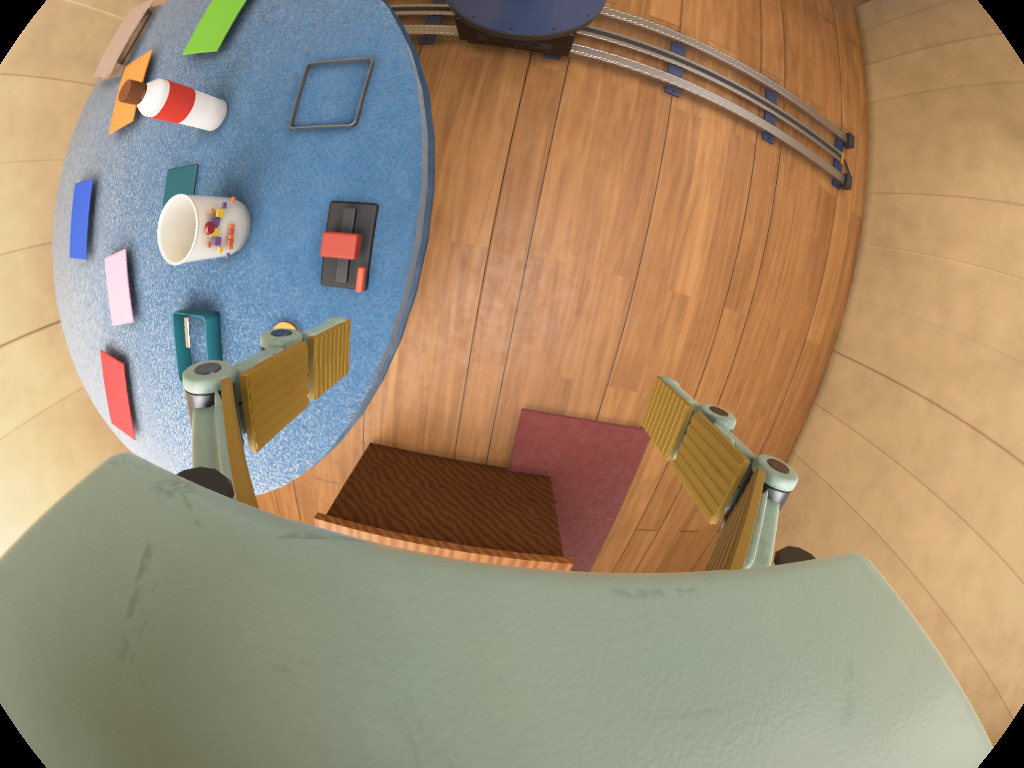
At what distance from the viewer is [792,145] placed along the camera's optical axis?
926 millimetres

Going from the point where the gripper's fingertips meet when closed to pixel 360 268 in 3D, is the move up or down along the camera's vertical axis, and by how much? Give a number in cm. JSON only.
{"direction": "up", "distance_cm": 15.4}

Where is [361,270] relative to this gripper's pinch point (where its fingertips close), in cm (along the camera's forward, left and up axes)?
(25.8, 20.3, 15.1)

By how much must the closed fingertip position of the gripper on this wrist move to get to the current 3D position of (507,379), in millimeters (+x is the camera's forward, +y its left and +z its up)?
(1123, 11, 10)

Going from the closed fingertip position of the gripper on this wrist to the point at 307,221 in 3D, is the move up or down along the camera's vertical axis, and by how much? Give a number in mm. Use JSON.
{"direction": "up", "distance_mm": 238}

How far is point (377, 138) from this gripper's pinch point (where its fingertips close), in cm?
44.3

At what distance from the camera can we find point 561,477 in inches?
57.62

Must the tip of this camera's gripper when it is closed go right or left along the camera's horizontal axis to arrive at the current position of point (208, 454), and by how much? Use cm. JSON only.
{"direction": "left", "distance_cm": 7.7}

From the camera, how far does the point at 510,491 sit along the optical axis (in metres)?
1.319

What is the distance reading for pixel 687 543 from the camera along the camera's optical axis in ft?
5.493

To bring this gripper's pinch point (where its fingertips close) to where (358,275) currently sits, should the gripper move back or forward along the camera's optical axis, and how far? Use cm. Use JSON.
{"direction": "forward", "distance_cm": 26.1}

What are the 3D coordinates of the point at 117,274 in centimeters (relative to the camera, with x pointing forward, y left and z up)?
(42.0, 84.8, 23.5)

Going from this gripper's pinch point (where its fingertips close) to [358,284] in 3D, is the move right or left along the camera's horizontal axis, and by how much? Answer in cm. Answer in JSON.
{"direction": "left", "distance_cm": 20.9}

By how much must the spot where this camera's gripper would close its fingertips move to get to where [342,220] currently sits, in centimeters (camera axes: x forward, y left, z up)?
(24.1, 23.4, 22.5)

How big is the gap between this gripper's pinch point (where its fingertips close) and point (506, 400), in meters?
1.156

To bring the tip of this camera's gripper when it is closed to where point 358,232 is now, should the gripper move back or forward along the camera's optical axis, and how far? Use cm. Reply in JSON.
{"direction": "forward", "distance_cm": 25.6}

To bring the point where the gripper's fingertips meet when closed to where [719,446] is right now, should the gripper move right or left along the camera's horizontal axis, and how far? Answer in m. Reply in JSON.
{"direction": "right", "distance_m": 0.091}

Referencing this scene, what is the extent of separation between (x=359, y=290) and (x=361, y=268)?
3.1 cm
